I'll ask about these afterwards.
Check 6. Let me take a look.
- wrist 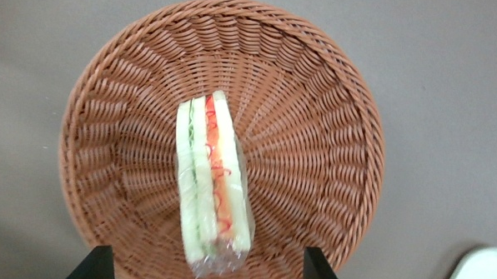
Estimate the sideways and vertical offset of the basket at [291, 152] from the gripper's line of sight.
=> 2.8 inches right; 0.8 inches up.
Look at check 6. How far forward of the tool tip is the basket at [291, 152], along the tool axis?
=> 6.6 inches.
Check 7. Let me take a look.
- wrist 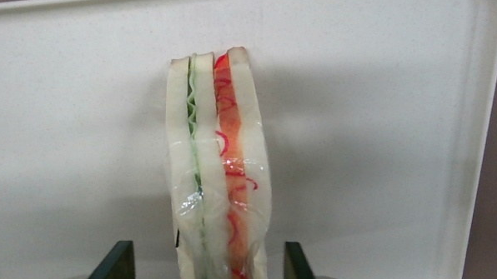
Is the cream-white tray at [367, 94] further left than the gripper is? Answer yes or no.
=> No.
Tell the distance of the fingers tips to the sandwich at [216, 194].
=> 1.6 inches.
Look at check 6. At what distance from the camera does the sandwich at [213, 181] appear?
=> 9.6 inches.
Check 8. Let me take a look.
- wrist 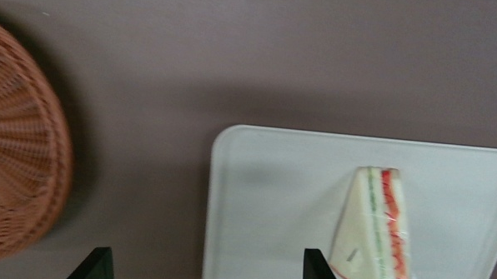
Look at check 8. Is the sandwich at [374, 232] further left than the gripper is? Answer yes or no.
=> No.
